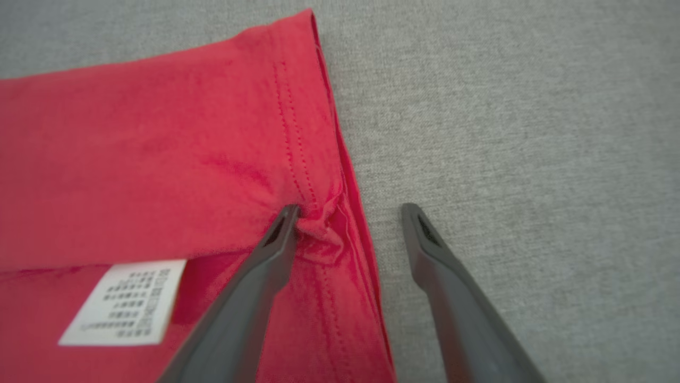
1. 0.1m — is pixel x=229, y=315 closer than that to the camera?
Yes
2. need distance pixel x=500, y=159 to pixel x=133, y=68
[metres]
Around 0.161m, point to point.
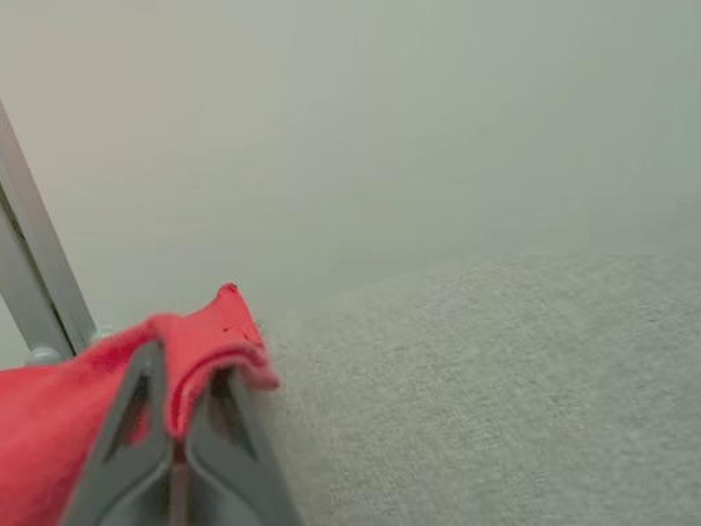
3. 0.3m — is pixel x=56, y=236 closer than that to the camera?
No
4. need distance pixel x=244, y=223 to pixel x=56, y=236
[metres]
Around 0.179m, point to point.
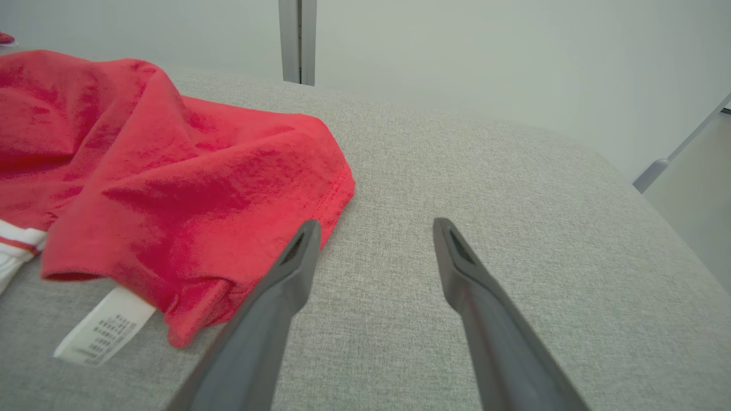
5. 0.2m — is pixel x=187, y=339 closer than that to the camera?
Yes
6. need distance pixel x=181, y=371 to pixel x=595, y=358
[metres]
Around 0.234m, point to point.
